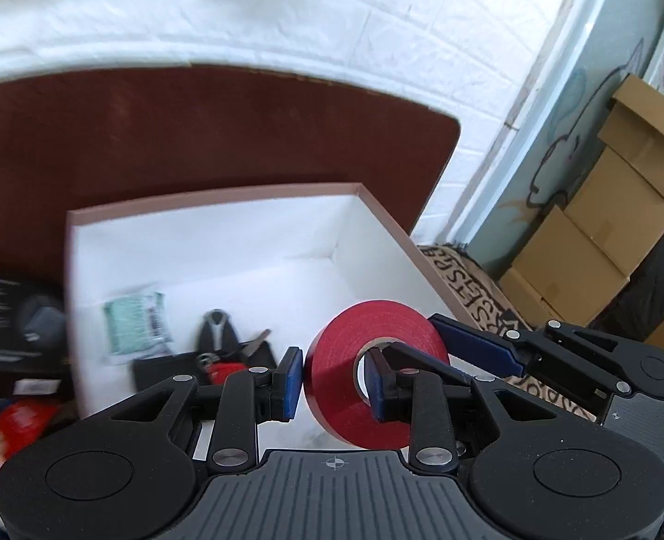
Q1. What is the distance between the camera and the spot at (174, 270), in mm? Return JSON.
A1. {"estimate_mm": 326}

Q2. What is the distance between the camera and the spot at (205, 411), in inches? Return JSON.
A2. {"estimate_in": 3.5}

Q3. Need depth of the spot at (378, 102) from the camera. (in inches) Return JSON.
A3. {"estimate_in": 12.7}

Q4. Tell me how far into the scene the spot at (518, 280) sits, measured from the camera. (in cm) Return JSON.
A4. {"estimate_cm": 107.2}

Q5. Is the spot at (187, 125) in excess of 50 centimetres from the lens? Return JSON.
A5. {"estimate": false}

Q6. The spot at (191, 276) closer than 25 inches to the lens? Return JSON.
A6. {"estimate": true}

